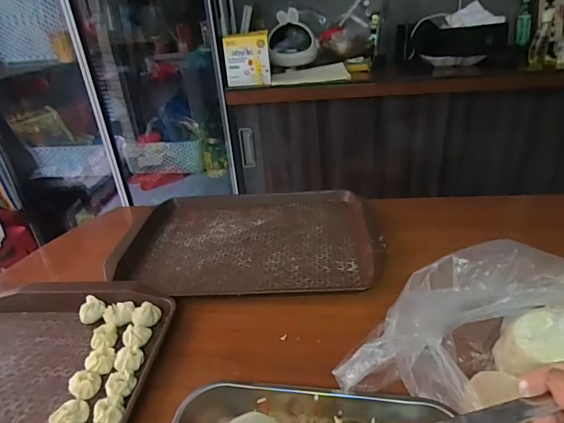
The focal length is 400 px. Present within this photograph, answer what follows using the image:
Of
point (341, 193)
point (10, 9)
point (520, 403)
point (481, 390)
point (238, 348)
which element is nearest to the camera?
point (520, 403)

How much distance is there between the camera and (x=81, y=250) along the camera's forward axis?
74.9cm

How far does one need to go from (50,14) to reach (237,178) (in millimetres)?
929

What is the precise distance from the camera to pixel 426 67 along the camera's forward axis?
55.87 inches

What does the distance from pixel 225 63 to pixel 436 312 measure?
3.747 feet

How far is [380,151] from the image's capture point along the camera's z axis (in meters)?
1.432

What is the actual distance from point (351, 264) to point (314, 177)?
0.900 metres

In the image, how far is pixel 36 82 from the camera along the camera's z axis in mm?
1702

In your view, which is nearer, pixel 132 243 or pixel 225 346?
pixel 225 346

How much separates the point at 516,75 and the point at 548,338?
1.247m

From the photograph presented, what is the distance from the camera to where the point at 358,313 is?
0.509 meters

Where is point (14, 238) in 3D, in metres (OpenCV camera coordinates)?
(-0.988, 0.098, 1.499)

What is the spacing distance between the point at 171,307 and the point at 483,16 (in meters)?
1.404

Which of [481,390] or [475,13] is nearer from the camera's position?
[481,390]

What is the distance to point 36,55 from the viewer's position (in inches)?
62.35

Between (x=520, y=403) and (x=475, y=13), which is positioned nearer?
(x=520, y=403)

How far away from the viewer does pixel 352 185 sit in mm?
1492

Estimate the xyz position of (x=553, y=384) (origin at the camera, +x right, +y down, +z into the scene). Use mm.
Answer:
(175, 111, 256)

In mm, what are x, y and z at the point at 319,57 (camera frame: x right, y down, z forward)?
(144, -584, 1528)

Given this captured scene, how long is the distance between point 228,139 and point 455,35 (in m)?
0.838

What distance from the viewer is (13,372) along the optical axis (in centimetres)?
46.9

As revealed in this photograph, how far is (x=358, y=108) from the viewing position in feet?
4.530

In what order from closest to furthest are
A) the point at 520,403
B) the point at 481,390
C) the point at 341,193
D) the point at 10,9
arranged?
1. the point at 520,403
2. the point at 481,390
3. the point at 341,193
4. the point at 10,9
